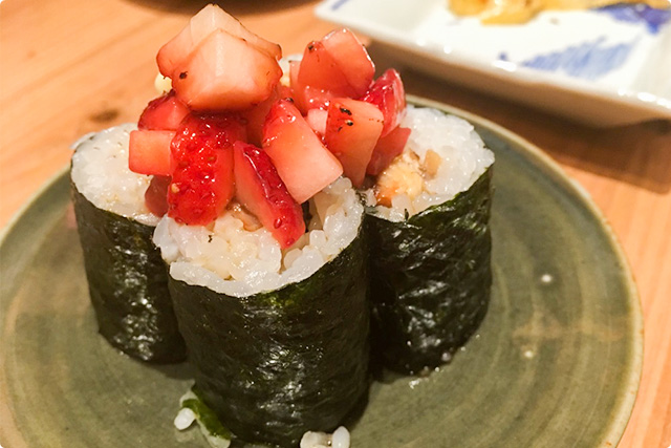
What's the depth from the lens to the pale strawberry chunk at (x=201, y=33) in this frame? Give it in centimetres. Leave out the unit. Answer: 15.8
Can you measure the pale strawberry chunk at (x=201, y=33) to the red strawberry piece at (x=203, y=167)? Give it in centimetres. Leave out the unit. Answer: 2.1
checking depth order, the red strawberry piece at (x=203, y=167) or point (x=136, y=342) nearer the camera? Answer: red strawberry piece at (x=203, y=167)
